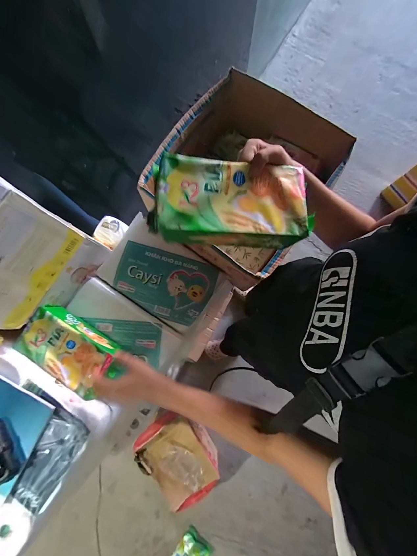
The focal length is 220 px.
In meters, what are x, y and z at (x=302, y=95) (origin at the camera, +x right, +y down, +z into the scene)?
(0.707, -1.372, 1.657)

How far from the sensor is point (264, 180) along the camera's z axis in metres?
0.302

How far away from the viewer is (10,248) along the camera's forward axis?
37.5 centimetres

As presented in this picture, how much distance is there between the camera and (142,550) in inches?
43.34

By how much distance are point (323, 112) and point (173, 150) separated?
173.2 centimetres

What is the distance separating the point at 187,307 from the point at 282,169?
0.399 meters

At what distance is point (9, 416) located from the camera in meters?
0.428

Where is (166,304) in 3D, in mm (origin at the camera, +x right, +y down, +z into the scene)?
(-112, 72, 590)

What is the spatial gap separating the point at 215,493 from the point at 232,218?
1.592m

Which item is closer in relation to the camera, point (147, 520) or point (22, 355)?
point (22, 355)

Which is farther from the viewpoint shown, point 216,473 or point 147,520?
point 147,520

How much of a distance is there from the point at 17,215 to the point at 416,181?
1.867 meters

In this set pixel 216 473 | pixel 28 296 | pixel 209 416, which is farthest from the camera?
pixel 216 473

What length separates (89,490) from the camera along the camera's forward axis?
1185mm

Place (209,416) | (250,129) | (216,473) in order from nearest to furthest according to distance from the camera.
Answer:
(209,416) → (250,129) → (216,473)

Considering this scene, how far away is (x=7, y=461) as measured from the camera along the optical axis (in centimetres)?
39.7

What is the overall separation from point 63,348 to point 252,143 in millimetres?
548

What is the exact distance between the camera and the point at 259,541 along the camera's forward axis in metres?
1.176

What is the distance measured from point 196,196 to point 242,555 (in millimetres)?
1766

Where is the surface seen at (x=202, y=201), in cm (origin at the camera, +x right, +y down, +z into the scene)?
(-0.8, -10.1, 28.9)

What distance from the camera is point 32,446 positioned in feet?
1.384

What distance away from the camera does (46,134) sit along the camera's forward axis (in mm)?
1042
